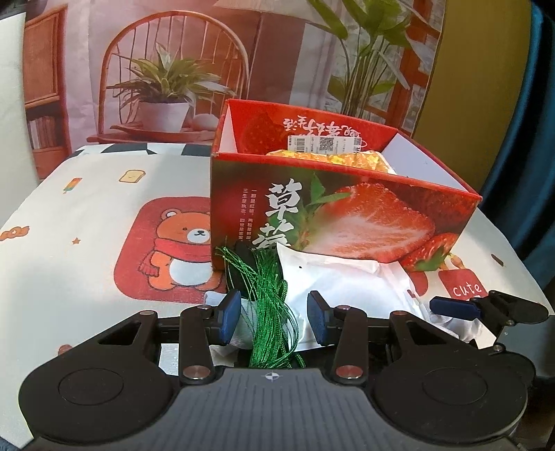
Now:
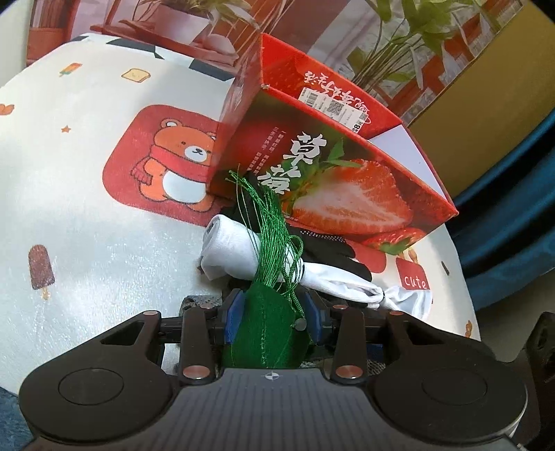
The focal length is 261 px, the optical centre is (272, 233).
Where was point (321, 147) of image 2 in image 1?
[299, 192]
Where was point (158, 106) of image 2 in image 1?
[156, 200]
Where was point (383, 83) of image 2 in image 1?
[371, 100]
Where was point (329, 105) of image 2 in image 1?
[320, 144]
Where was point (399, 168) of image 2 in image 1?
[392, 179]
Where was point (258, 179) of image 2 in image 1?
[254, 244]
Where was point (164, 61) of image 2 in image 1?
[157, 155]
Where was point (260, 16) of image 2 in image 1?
[232, 82]
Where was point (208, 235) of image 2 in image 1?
hidden
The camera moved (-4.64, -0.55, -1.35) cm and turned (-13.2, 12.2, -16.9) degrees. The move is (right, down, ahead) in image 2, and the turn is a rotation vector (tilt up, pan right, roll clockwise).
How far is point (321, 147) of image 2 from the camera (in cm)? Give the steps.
Same point in image 1: (299, 192)
Lens distortion: small
Corrected for the turn = (299, 192) rotated by (13.2, -12.2, 16.9) degrees = (264, 130)
Parallax in x = 264 - 321 = -57 px
Pixels from centre = 264 - 272 = -8 px
Depth = (focal length × move right - pixels from centre × move ahead) / parallax = (261 × (-4.64) - (-8) × (-1.35)) / (-57) = (-1211.04 - 10.8) / (-57) = -1221.84 / (-57) = 21.4 cm
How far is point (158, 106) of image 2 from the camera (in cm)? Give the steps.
Same point in image 1: (156, 200)
Lens distortion: too large to triangulate
Estimated depth ≈ 28.2 cm
